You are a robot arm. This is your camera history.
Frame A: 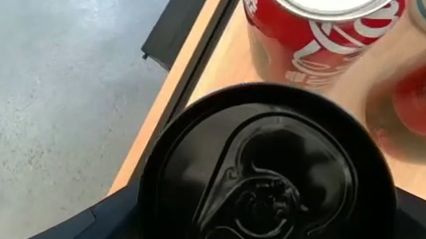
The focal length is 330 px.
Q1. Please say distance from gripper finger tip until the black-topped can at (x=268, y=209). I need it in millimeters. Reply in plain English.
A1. approx 27 mm

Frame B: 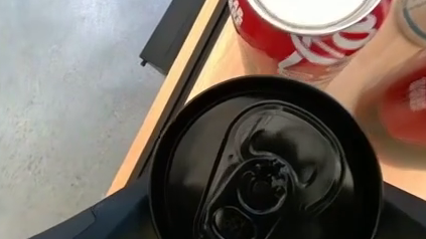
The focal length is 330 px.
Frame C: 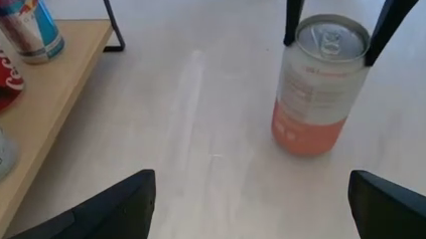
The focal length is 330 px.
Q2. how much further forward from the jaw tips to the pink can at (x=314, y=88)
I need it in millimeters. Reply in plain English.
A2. Something like 139 mm.

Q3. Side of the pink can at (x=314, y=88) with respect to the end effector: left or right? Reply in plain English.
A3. Pretty sure it's right.

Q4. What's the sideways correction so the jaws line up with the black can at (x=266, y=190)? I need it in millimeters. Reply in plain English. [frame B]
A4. Maybe 4 mm right.

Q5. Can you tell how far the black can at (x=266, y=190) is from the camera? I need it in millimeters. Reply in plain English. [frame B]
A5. Maybe 84 mm.

